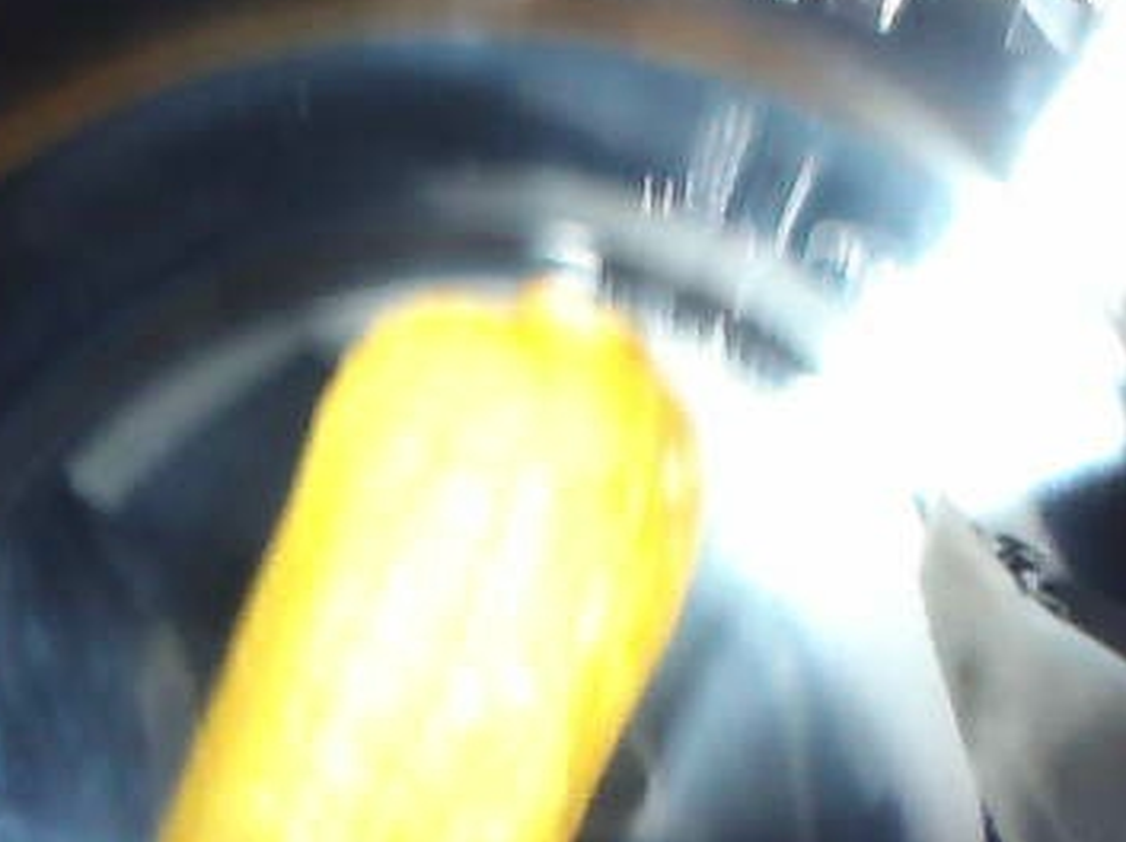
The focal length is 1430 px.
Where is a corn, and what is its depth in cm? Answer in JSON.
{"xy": [464, 636], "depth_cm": 12.1}
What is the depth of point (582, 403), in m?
0.13
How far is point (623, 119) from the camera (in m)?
0.17
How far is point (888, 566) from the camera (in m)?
0.18
